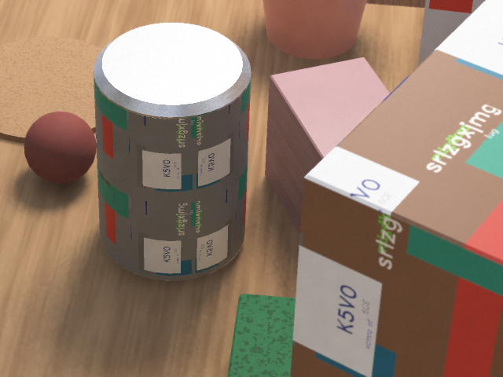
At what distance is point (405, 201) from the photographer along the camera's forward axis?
397 millimetres

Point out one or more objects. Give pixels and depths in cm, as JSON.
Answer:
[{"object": "can", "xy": [172, 150], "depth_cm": 74.3}]

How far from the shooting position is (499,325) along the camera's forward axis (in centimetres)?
39.4

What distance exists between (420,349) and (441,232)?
0.130 feet

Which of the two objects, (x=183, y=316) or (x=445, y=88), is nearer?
(x=445, y=88)

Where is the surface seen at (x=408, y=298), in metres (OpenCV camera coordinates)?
(0.040, 0.028, 0.406)

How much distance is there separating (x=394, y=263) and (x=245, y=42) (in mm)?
571

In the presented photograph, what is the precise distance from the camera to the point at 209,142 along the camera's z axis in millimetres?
746

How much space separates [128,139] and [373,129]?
33.8 cm

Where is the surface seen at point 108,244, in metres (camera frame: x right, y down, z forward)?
(-0.071, 0.028, 0.803)

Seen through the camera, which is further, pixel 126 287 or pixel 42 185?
pixel 42 185

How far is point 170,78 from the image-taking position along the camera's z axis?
74.6cm

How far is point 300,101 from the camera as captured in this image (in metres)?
0.807

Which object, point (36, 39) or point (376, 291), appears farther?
point (36, 39)

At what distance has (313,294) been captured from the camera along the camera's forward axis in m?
0.426

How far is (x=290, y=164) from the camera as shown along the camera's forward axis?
2.695ft

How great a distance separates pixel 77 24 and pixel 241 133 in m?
0.242

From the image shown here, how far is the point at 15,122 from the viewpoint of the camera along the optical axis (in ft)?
2.916
